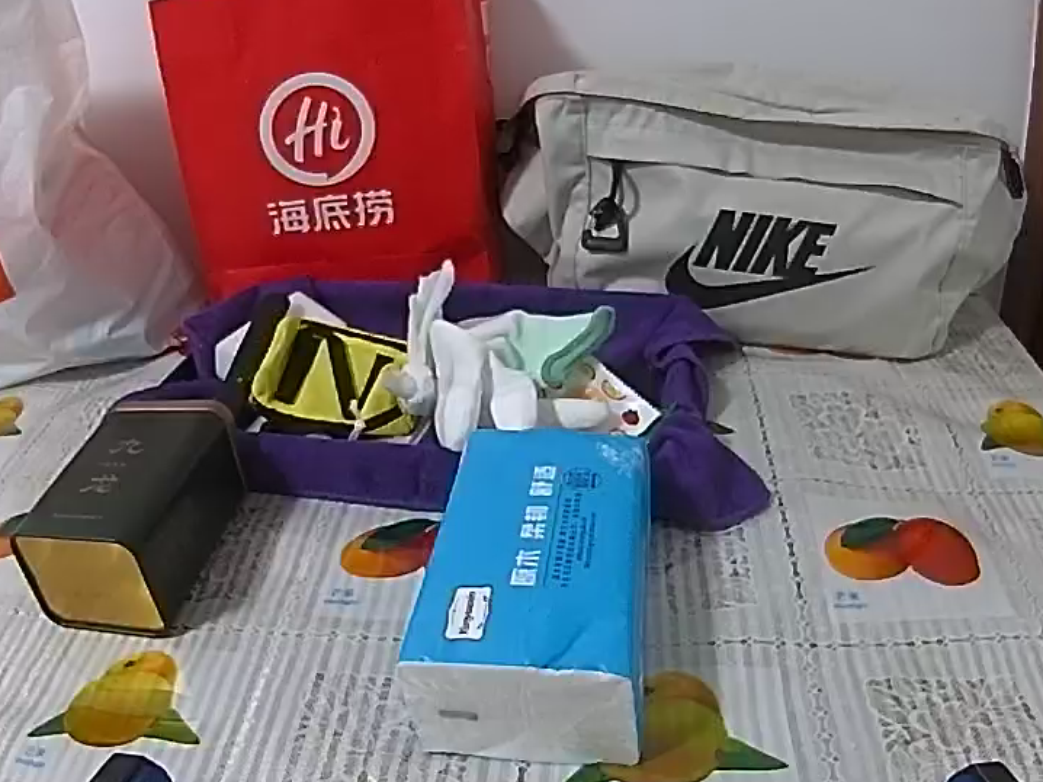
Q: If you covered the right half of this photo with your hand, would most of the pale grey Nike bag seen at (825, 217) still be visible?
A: no
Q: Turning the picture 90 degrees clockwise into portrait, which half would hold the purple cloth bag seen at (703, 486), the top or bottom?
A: bottom
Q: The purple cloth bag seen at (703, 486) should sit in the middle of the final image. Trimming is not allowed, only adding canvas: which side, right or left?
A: right
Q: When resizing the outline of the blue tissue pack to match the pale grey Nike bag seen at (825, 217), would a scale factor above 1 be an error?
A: no
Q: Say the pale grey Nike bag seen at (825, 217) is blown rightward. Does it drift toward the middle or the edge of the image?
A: the edge
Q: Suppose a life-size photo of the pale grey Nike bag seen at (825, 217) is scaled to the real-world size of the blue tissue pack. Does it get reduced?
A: yes
